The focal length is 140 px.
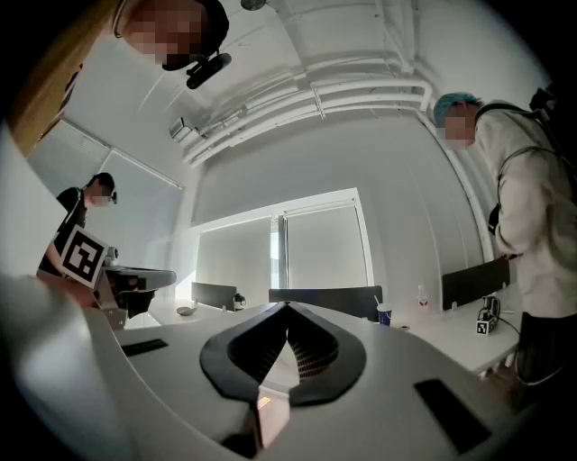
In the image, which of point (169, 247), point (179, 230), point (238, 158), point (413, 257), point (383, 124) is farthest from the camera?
point (238, 158)

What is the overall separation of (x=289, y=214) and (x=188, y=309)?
1.310 metres

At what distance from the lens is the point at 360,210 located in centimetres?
108.1

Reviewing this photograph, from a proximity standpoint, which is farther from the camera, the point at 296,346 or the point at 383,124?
the point at 383,124

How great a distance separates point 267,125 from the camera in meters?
1.400

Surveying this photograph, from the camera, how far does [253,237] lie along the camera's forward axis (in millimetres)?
1458

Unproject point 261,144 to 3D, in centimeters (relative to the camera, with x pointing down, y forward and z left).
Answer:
(-127.9, 171.7, 39.0)

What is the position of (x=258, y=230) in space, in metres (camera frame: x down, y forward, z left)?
(-0.044, 1.463, 0.328)

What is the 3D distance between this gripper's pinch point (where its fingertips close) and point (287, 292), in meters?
0.922

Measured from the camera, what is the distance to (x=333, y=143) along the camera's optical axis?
1287 mm

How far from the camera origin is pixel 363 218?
3.151ft

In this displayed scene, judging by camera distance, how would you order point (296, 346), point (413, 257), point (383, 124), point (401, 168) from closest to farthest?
point (296, 346) → point (413, 257) → point (401, 168) → point (383, 124)

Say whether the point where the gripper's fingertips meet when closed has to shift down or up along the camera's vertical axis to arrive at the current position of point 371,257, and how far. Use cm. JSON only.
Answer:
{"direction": "down", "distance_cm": 10.9}

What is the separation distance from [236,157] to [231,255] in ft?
4.785

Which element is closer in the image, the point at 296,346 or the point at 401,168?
the point at 296,346

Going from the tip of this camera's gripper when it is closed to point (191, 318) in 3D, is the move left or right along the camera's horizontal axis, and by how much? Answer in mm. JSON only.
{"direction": "left", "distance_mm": 765}

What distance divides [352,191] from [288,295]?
99.9 centimetres

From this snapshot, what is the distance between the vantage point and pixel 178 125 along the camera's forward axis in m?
1.362

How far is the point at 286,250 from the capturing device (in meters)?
1.337

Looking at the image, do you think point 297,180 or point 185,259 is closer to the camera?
point 297,180

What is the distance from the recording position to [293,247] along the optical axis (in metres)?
1.323

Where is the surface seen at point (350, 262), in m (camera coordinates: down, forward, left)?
(0.244, 1.100, -0.531)

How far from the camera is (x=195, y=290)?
4.445 ft

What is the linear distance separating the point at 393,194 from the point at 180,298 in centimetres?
261.1

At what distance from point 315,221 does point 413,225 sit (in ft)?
2.776

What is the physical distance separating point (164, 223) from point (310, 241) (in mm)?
1849

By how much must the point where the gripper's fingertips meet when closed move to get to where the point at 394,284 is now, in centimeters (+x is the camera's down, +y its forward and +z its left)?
(30.2, 67.0, -74.5)
